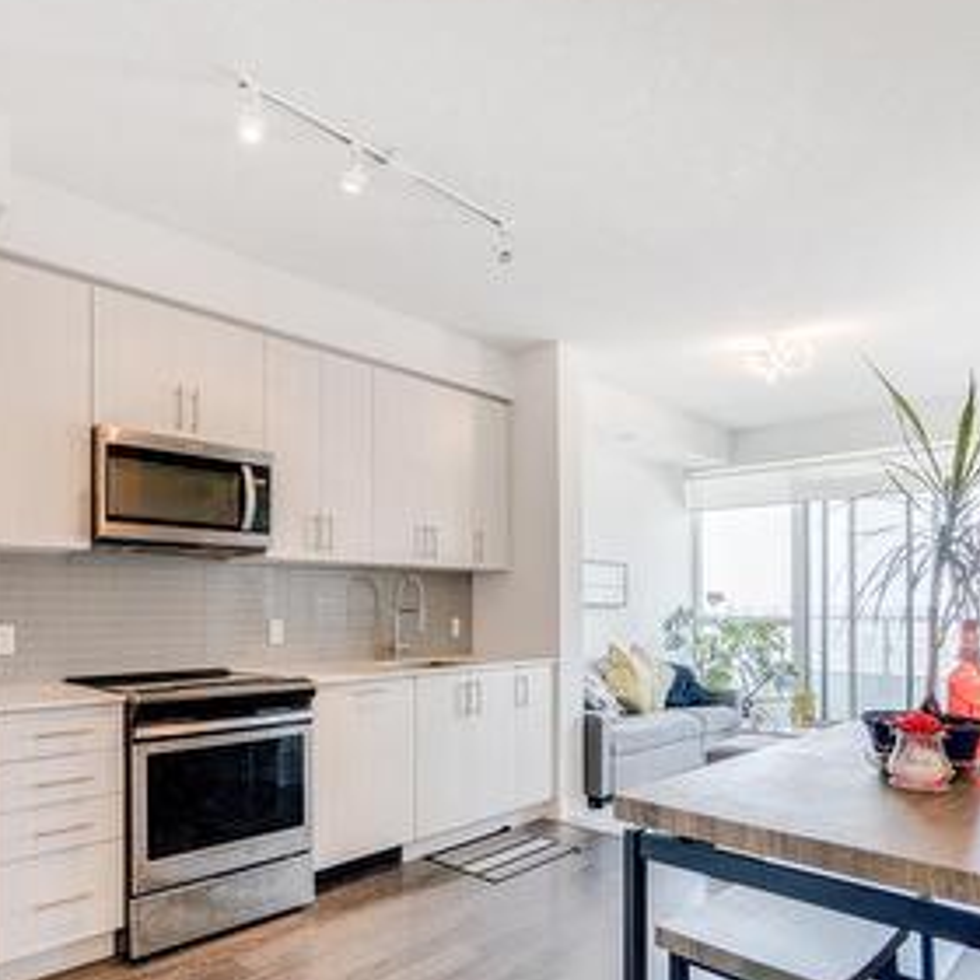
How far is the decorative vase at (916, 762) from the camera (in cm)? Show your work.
Edge pixels: (886, 770), (954, 770)
True span ≈ 12.4 cm
Apparent span = 954 − 886 = 68 px
Focal length ≈ 790 px
Depth = focal length × true span ÷ apparent span = 790 × 12.4 ÷ 68 = 144.1 cm
